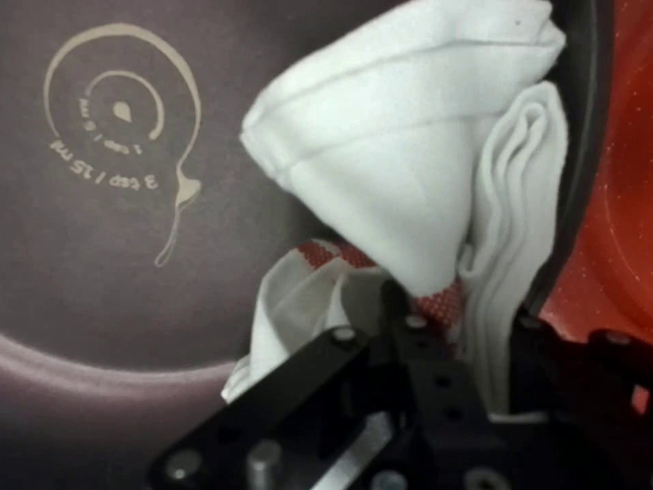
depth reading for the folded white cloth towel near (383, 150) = 13 cm.
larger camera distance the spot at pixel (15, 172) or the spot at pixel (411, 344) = The spot at pixel (15, 172).
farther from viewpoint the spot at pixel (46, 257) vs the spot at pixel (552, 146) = The spot at pixel (46, 257).
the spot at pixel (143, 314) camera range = 22 cm.
